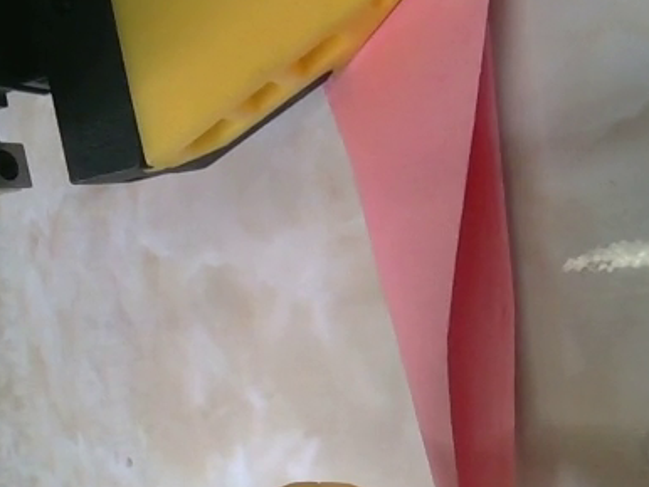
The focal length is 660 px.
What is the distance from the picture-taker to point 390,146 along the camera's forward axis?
11.5 cm

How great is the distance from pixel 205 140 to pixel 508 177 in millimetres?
48

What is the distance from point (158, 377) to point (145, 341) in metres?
0.012

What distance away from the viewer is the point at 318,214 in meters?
0.135

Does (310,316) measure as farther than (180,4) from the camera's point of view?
Yes

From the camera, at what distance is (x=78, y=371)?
244 millimetres

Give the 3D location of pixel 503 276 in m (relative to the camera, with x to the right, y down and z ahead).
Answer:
(0.027, 0.005, 0.100)

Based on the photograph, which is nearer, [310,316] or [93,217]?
[310,316]

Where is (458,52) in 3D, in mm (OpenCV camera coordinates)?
(20, -29, 103)

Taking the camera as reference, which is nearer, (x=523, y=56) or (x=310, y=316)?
(x=523, y=56)

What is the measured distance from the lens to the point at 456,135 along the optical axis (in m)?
0.105

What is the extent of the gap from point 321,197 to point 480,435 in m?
0.056

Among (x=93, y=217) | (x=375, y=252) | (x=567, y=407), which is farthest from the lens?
(x=93, y=217)

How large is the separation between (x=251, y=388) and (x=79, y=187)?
113mm

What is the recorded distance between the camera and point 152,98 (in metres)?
0.105

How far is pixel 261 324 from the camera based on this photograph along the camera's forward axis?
152mm

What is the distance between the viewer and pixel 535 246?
0.098 meters

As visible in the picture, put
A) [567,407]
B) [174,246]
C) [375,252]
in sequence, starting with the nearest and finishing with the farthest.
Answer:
[567,407], [375,252], [174,246]

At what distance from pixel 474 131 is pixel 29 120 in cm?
21.7

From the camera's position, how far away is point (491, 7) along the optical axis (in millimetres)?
102

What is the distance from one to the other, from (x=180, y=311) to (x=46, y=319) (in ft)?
0.375

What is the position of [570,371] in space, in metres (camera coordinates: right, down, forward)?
(0.036, 0.019, 0.095)

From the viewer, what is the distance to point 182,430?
185mm
